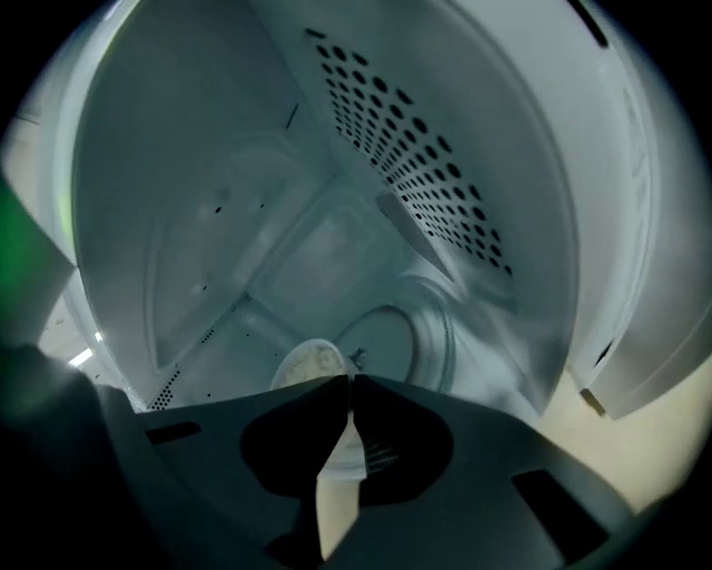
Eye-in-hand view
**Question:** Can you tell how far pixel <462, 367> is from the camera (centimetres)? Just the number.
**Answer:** 10.8

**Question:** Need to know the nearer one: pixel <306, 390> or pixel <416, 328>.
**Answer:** pixel <306, 390>

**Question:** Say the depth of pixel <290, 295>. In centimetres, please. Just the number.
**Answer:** 30.7

